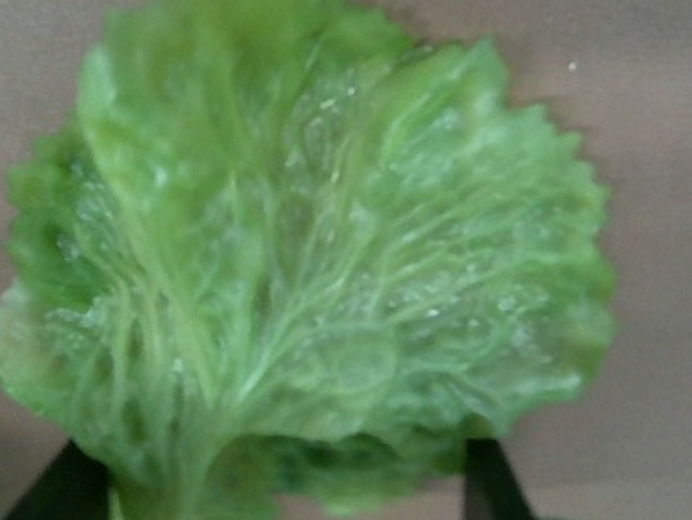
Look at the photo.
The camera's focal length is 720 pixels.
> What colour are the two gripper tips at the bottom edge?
Black
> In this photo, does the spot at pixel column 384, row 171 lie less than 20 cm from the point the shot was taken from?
yes
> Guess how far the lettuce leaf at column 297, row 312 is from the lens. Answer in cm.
12.2
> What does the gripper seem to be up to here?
It seems to be picking up or holding a piece of leafy lettuce.
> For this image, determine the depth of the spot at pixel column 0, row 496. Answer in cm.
17.8
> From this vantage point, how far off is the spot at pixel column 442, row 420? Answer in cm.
13.8
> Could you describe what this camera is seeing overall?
A ruffled, leafy vegetable that looks like lettuce fills most of the slightly blurry view, with its veins fanning out from the base. Behind it is a plain surface, and two gripper tips show at the bottom corners.
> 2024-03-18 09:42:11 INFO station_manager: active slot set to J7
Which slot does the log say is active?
The log says the active slot is J7.
